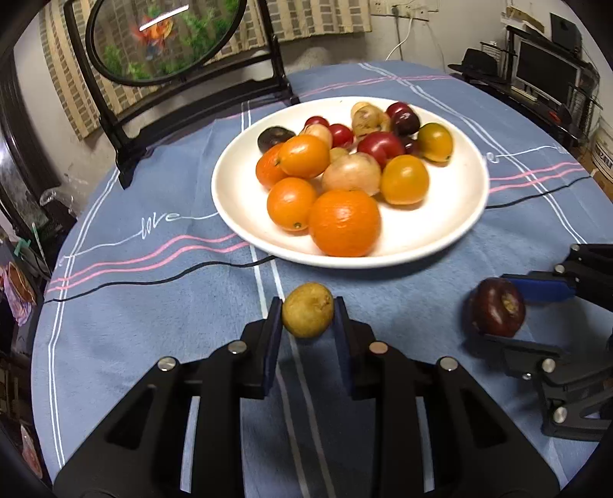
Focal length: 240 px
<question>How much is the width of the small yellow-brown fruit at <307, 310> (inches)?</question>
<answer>Measured across, the small yellow-brown fruit at <307, 310> comes to 1.0 in.</answer>
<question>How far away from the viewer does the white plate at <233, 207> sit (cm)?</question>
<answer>In camera coordinates, the white plate at <233, 207> has a depth of 18.2 cm.</answer>
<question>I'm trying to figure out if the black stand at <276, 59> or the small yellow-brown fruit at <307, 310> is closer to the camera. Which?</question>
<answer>Measured from the camera, the closer of the black stand at <276, 59> and the small yellow-brown fruit at <307, 310> is the small yellow-brown fruit.</answer>
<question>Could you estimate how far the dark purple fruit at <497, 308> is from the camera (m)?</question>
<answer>The range from the camera to the dark purple fruit at <497, 308> is 0.091 m.</answer>
